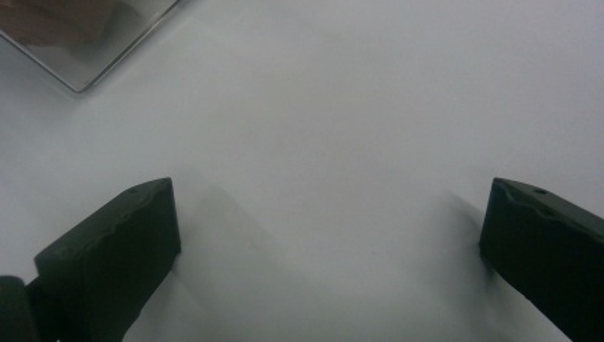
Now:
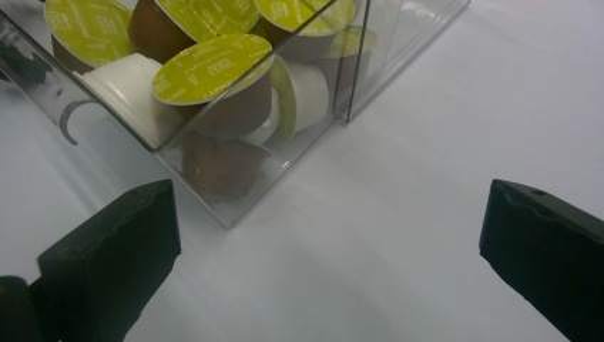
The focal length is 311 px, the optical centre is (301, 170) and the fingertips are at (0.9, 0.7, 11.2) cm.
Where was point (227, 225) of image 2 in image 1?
[75, 89]
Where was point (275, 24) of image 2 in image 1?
out of view
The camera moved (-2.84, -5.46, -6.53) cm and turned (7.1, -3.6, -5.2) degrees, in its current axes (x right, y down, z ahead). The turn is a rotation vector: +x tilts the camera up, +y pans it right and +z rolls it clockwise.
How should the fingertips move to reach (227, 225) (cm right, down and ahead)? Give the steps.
In image 1: (75, 89)
Lens distortion: small
Corrected for the turn = (75, 89) rotated by (-7.1, 3.6, 5.2) degrees = (115, 114)
Shift in x = 115 - 227 = -112 px
Pixels from centre = 115 - 301 = -186 px
Depth = (focal length × move right - pixels from centre × move ahead) / shift = (311 × (-2.84) - (-186) × (-6.53)) / (-112) = (-883.24 - 1214.58) / (-112) = -2097.82 / (-112) = 18.7 cm
Right of the camera = (x - centre x) × depth / focal length = (227 - 301) × 18.7 / 311 = -4.4 cm
Down from the camera = (y - centre y) × depth / focal length = (225 - 170) × 18.7 / 311 = 3.3 cm
From the fingertips = (right, down, depth) - fingertips = (-4.4, 3.3, 18.7) - (0.9, 0.7, 11.2) = (-5.3, 2.6, 7.5) cm
Between the fingers? no
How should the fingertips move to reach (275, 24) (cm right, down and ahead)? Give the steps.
In image 1: out of view, so can't triangulate
Depth ≈ 15.1 cm
Right of the camera = (x - centre x) × depth / focal length = (275 - 301) × 15.1 / 311 = -1.3 cm
Down from the camera = (y - centre y) × depth / focal length = (24 - 170) × 15.1 / 311 = -7.1 cm
From the fingertips = (right, down, depth) - fingertips = (-1.3, -7.1, 15.1) - (0.9, 0.7, 11.2) = (-2.2, -7.8, 3.9) cm
Between the fingers? no
